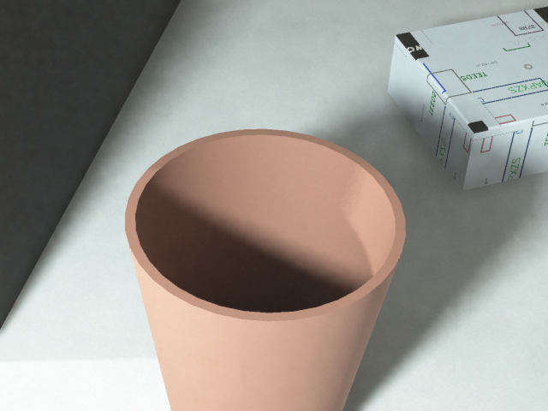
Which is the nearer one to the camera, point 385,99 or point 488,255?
point 488,255

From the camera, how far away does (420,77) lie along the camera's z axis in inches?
19.30

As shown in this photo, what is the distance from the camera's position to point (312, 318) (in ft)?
0.995

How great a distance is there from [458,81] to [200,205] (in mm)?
161

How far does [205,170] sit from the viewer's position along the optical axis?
36.0 centimetres

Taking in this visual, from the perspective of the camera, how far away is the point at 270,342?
0.308 meters

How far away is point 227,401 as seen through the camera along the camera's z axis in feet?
1.100

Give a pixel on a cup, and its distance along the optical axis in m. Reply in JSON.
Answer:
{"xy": [262, 257], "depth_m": 0.385}

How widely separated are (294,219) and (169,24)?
215 millimetres

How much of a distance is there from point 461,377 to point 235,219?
101 millimetres

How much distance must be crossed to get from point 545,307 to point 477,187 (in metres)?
0.069

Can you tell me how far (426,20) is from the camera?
1.881 feet

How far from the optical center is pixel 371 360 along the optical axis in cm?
40.7

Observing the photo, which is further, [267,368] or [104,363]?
[104,363]

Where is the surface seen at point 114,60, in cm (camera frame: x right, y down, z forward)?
(-6.8, -6.2, 48.5)

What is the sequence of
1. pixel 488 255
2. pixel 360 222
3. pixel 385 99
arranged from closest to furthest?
pixel 360 222, pixel 488 255, pixel 385 99

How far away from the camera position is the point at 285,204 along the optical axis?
372 millimetres

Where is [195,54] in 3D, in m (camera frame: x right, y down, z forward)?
(-0.037, -0.072, 0.542)
